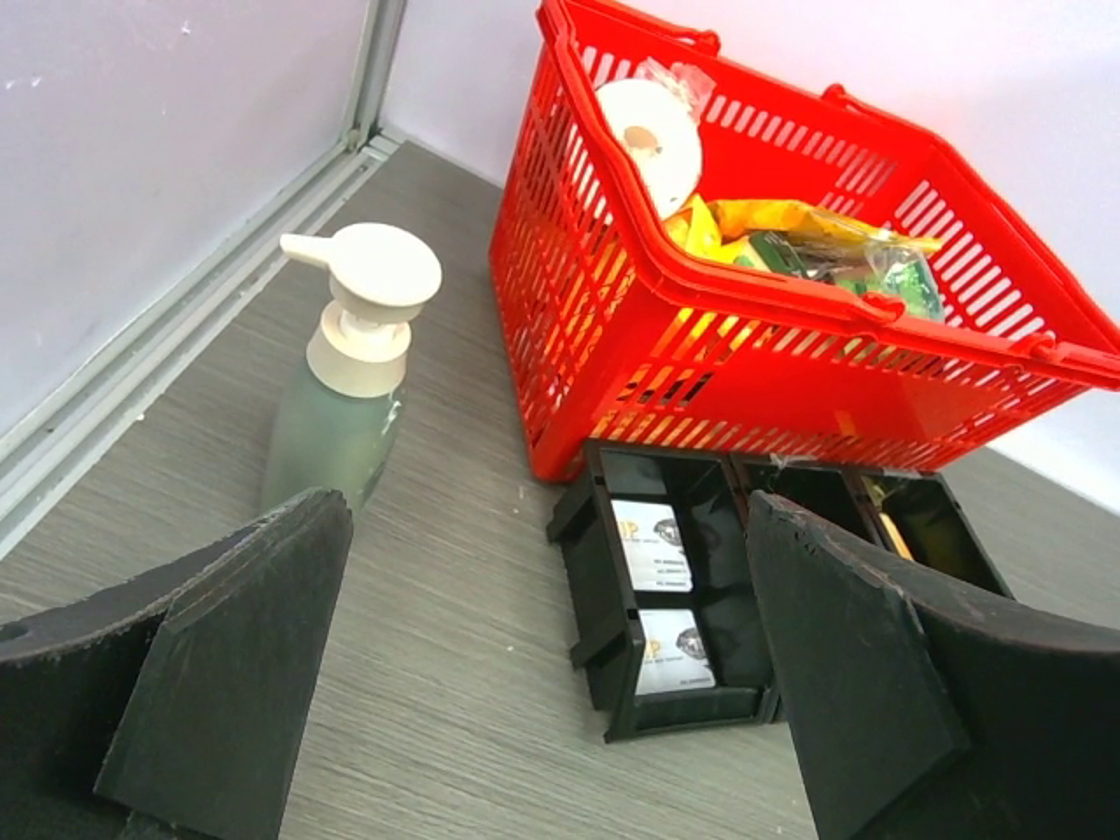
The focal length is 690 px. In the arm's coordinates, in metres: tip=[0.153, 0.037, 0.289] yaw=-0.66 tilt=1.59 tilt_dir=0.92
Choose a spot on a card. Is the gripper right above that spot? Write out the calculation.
Card: pixel (648, 525)
Where the gripper would land: (336, 798)
Error right in the image ≈ 0.183 m
Error up in the image ≈ 0.191 m
Image right, in the arm's axes = (cos(yaw), sin(yaw)) = (cos(-0.66), sin(-0.66)) = (0.790, -0.613)
Image up, in the arm's axes = (-sin(yaw), cos(yaw)) = (0.613, 0.790)
Move = error right × image right + error up × image up = 0.183 × (0.790, -0.613) + 0.191 × (0.613, 0.790) = (0.262, 0.039) m
New position = tip + move = (0.153, 0.037) + (0.262, 0.039) = (0.415, 0.076) m
Length of the move = √(0.262² + 0.039²) = 0.265 m
Lined up (within 0.02 m)? 0.265 ≥ 0.02, so no
